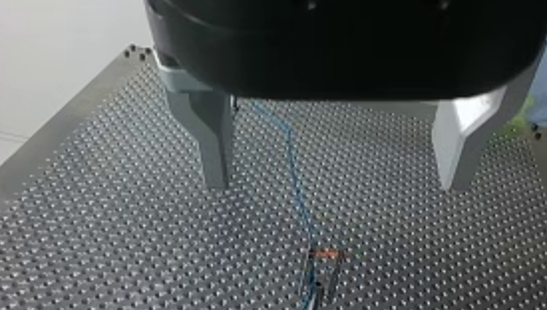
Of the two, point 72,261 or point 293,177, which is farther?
point 293,177

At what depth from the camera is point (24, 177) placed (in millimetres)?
819

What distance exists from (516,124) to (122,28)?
3.576 feet

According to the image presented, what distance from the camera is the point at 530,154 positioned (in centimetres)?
101.6

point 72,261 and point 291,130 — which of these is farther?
point 291,130

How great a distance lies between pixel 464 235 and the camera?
0.819 metres

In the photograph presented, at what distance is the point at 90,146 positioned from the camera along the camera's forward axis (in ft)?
2.941

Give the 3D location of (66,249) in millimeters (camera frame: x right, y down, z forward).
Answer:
(-242, 111, 720)

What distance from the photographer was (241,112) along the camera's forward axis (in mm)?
1024

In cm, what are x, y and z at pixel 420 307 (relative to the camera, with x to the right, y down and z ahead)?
(17.2, 17.7, 70.3)

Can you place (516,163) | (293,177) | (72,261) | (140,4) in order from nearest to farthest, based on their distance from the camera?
1. (72,261)
2. (293,177)
3. (516,163)
4. (140,4)

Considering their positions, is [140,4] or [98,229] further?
[140,4]

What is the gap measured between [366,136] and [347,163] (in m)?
0.096

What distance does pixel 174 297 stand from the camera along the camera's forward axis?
26.70 inches

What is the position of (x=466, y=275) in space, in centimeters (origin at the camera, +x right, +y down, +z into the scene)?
(24.2, 15.1, 75.5)

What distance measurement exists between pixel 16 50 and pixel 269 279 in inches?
55.63

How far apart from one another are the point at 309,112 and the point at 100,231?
43.8 centimetres

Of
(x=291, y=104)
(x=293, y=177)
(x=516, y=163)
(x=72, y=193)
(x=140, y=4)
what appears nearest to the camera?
(x=72, y=193)

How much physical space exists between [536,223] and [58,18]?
1392 mm

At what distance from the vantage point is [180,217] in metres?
0.788

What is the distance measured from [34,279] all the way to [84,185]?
6.73 inches

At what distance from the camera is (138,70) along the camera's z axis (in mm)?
1103

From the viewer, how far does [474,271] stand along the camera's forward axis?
2.504 feet
